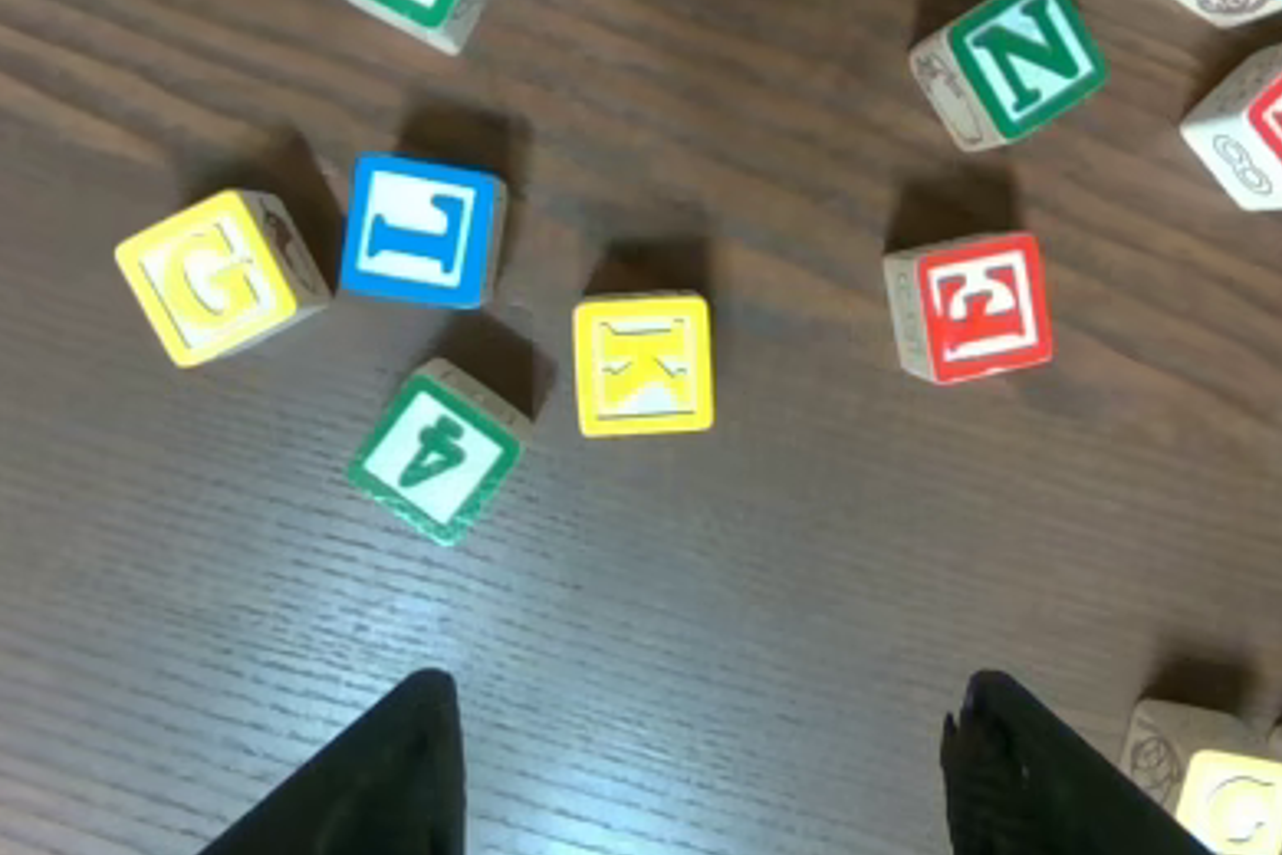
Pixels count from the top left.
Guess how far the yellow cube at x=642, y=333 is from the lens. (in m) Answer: 0.239
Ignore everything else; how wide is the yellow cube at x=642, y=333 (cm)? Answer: 2.9
